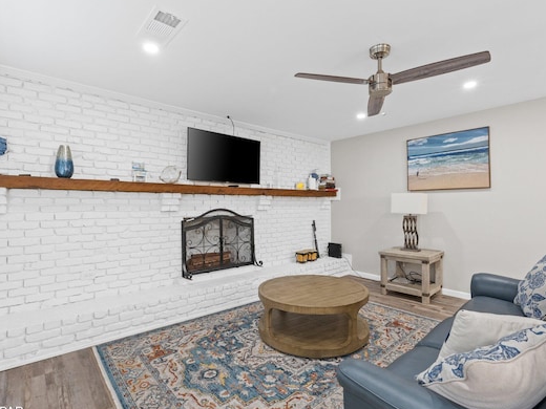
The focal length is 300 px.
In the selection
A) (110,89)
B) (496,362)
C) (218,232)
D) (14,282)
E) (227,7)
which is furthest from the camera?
(218,232)

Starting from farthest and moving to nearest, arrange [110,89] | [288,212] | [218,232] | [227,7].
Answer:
[288,212]
[218,232]
[110,89]
[227,7]

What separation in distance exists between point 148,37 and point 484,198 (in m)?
3.89

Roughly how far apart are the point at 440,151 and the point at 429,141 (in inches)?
8.1

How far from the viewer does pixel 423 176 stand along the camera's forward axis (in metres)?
4.03

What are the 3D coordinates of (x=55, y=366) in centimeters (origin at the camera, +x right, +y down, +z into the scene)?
(-165, 123, 230)

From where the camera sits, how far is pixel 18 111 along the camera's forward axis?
8.81 feet

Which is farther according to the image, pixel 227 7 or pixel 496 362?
pixel 227 7

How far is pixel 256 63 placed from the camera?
2.47 metres

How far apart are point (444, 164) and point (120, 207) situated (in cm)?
396

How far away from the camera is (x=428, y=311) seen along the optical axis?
325 centimetres

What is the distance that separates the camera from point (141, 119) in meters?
3.35

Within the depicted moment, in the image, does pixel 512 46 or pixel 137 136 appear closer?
pixel 512 46

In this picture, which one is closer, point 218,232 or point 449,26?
point 449,26

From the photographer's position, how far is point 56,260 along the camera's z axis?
2.79m

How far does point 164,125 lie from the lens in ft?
11.5

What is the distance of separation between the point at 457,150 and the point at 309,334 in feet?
9.79

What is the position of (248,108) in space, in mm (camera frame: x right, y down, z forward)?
(-290, -1152, 3583)

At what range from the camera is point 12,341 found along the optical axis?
7.55ft

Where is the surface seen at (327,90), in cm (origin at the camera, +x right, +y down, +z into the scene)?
(56, -116, 302)

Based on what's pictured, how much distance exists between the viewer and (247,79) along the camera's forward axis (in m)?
2.78

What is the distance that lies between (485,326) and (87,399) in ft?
7.50

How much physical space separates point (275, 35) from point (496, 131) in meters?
2.97
